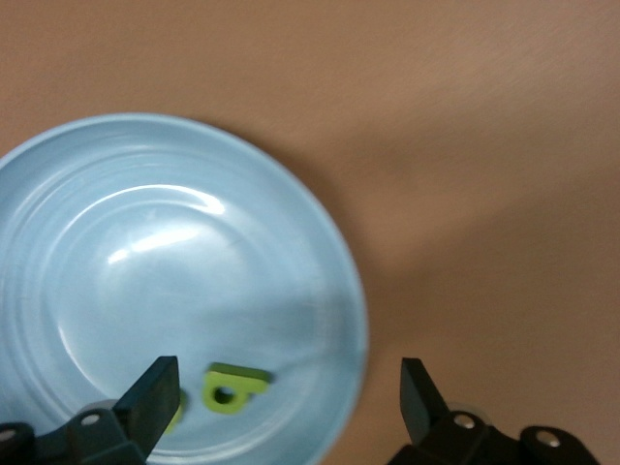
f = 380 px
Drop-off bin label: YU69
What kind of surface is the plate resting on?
A plain brown surface

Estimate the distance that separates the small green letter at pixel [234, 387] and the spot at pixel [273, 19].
7.1 inches

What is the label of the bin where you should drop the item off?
The drop-off bin's label is YU69.

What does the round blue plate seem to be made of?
It seems to be made of plastic.

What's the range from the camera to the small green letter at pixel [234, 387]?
7.5 inches

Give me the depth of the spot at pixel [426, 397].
4.7 inches

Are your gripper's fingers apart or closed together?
They are apart, so the gripper is open.

